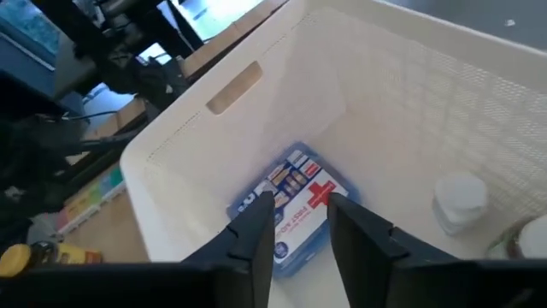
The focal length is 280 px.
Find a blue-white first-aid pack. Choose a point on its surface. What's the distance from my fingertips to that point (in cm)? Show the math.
Where the fingertips would meet: at (305, 203), depth ≈ 10.9 cm
Blue-white first-aid pack: at (301, 179), depth ≈ 38.7 cm
Forward = object depth - fingertip depth = 38.7 - 10.9 = 27.8 cm
Right of the fingertips ≈ 2.1 cm
Down from the fingertips ≈ 1.4 cm
Distance = sqrt(forward^2 + right^2 + down^2) = sqrt(27.8^2 + 2.1^2 + 1.4^2) = 27.9 cm
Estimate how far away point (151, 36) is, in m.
0.861
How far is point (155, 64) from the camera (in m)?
0.634
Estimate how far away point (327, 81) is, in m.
0.400
